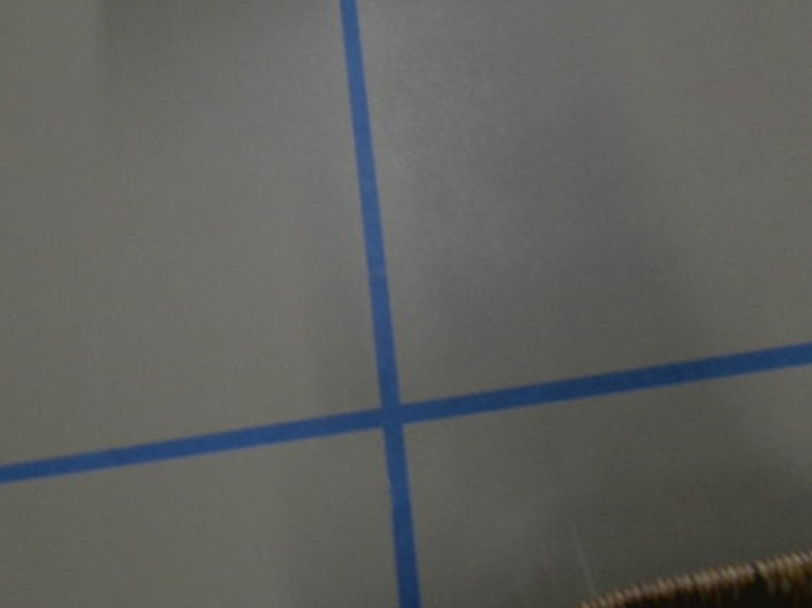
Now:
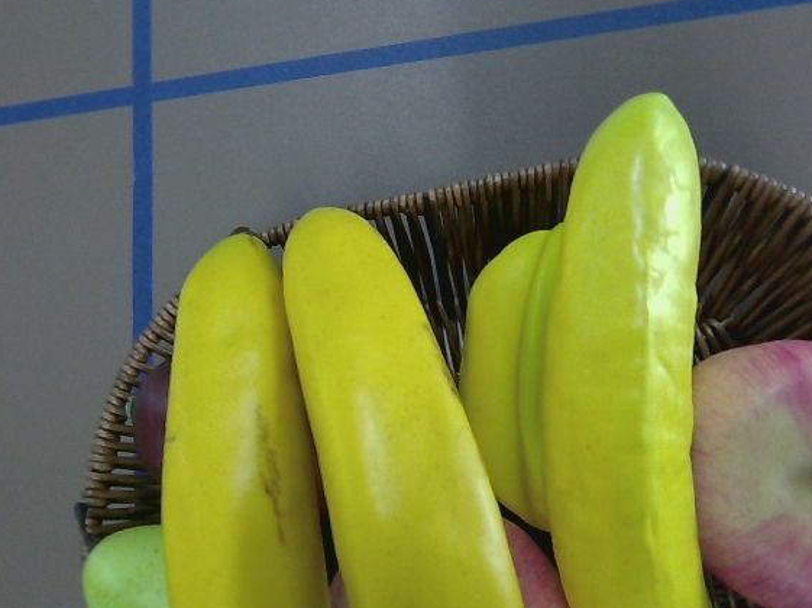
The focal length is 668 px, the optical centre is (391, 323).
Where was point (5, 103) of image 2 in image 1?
[250, 423]
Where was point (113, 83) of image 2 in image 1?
[361, 405]
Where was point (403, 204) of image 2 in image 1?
[730, 585]
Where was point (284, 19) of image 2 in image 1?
[529, 341]
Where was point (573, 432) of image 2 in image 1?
out of view
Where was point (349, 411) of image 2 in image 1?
out of view
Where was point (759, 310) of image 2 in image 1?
out of view
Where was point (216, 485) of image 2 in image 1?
out of view
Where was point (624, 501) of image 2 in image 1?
out of view
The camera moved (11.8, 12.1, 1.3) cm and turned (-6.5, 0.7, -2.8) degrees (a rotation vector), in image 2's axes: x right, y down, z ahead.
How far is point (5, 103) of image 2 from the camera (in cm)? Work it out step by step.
In image 1: (250, 423)
Lens distortion: small
With the camera's turn undone = (250, 423) rotated by (6.5, -0.7, 2.8) degrees = (240, 340)
Shift in y = 340 - 103 = 237 px
Pixels from centre = 340 - 323 = 17 px
Depth = (focal length * move down - pixels from centre * move ahead) / shift = (668 * 12.1 - 17 * 1.3) / 237 = (8082.8 - 22.1) / 237 = 8060.7 / 237 = 34.0 cm
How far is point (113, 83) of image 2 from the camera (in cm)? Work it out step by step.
In image 1: (361, 405)
Lens distortion: small
With the camera's turn undone = (361, 405) rotated by (6.5, -0.7, 2.8) degrees = (351, 327)
Shift in y = 327 - 83 = 244 px
Pixels from centre = 327 - 323 = 4 px
Depth = (focal length * move down - pixels from centre * move ahead) / shift = (668 * 12.1 - 4 * 1.3) / 244 = (8082.8 - 5.2) / 244 = 8077.6 / 244 = 33.1 cm
